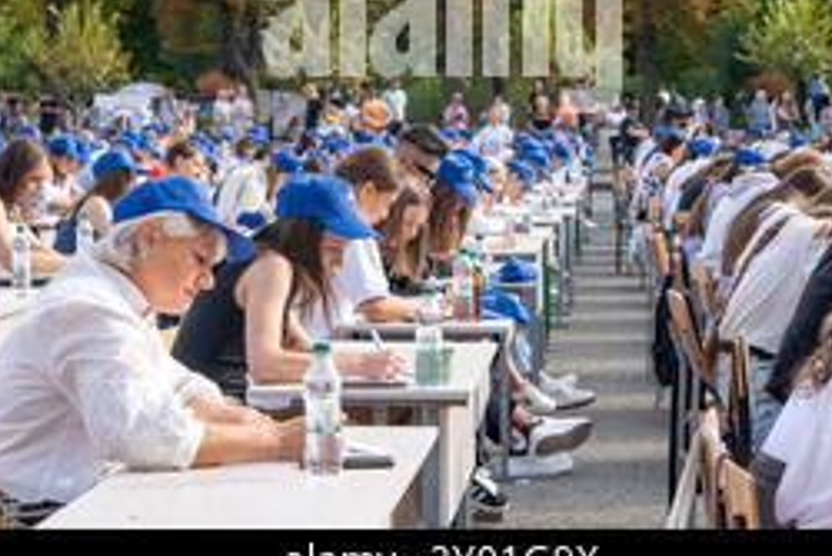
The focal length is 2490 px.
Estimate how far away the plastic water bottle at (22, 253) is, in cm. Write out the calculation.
Endpoints: (20, 226), (20, 289)
Actual size ≈ 32.5 cm
Size in pixels = 289 - 226 = 63 px
Distance from the camera = focal length * actual size / size in pixels = 2490 * 32.5 / 63 = 1284.5 cm
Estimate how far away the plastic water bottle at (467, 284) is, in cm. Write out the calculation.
Endpoints: (465, 250), (465, 319)
Actual size ≈ 31.8 cm
Size in pixels = 319 - 250 = 69 px
Distance from the camera = focal length * actual size / size in pixels = 2490 * 31.8 / 69 = 1147.6 cm
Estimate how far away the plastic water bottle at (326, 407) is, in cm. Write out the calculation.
Endpoints: (323, 341), (323, 474)
Actual size ≈ 33.9 cm
Size in pixels = 474 - 341 = 133 px
Distance from the camera = focal length * actual size / size in pixels = 2490 * 33.9 / 133 = 634.7 cm
